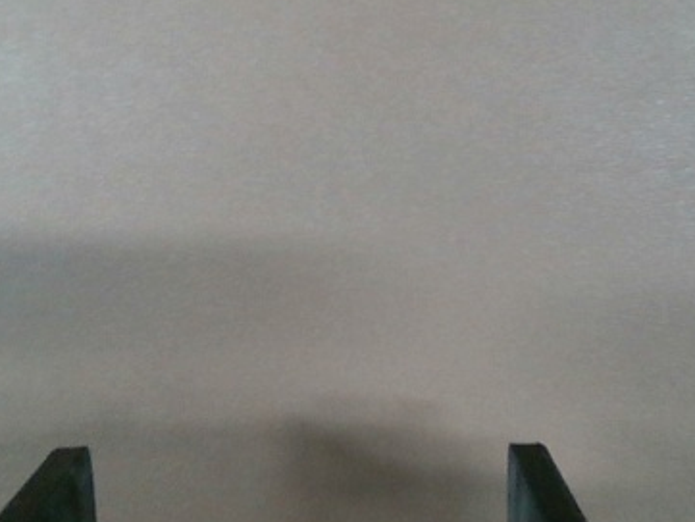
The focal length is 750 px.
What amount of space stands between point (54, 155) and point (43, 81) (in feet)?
0.073

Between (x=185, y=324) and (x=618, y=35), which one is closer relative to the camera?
(x=618, y=35)

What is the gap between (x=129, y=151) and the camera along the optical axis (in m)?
0.217

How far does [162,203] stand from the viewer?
0.712 feet

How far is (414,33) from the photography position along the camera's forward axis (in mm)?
205

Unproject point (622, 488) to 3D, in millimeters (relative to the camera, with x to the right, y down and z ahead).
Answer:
(75, 62, 210)

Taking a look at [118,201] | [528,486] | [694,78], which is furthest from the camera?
[118,201]

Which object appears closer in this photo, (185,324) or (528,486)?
(528,486)

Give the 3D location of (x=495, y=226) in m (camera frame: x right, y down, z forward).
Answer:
(0.041, -0.010, 0.207)

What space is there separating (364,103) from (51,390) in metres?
0.126

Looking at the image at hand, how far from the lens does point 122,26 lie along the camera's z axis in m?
0.214

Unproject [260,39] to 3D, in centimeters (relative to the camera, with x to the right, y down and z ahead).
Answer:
(-2.5, -6.4, 21.0)

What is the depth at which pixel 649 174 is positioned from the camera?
7.93 inches

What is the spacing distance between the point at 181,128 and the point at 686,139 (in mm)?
141

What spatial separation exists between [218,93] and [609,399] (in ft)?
0.457

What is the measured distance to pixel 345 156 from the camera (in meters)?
0.210

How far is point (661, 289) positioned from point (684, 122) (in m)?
0.046

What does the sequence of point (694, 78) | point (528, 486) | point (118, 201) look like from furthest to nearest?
point (118, 201) > point (694, 78) > point (528, 486)

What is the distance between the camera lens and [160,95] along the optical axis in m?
0.214

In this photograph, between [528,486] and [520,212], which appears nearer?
[528,486]

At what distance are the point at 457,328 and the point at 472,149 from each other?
0.050 m

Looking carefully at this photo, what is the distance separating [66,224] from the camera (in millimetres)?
221

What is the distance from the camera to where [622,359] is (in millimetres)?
207
